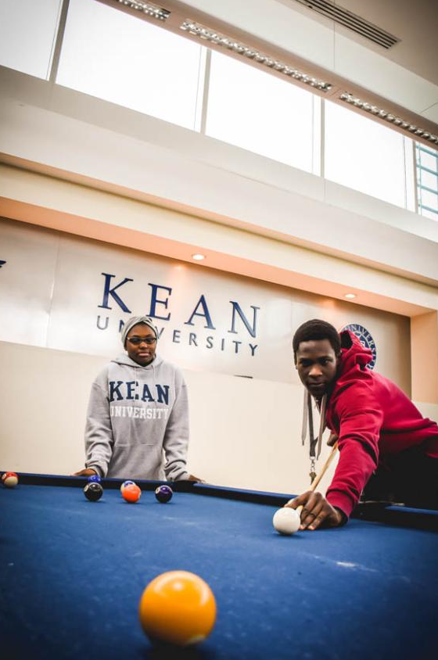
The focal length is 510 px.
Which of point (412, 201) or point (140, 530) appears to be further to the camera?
point (412, 201)

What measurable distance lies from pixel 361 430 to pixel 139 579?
120cm

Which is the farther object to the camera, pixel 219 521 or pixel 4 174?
pixel 4 174

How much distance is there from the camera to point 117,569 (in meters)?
0.93

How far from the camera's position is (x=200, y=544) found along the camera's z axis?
1.22 metres

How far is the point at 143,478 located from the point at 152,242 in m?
2.61

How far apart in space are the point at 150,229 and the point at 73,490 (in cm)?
315

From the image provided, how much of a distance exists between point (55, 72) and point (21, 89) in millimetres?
446

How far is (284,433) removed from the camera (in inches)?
201

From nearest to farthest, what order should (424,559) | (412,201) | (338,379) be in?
(424,559), (338,379), (412,201)

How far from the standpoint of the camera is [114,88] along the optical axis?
5.11 m

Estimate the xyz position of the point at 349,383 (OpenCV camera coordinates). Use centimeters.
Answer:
(54, 22, 212)

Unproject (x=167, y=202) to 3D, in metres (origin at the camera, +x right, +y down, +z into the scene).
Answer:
(-0.50, -1.24, 4.92)

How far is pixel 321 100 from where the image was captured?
6475 mm

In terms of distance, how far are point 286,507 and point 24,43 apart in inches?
195

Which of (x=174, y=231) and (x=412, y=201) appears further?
(x=412, y=201)

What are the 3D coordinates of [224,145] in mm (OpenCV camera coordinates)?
(63, -1980, 5442)

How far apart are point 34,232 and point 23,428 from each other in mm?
1963

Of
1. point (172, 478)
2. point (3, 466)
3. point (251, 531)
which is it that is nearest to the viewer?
point (251, 531)

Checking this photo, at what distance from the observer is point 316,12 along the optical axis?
10.9 ft

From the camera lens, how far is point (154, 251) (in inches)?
211

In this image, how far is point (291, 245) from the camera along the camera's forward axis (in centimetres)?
576

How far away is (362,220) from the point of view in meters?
6.06
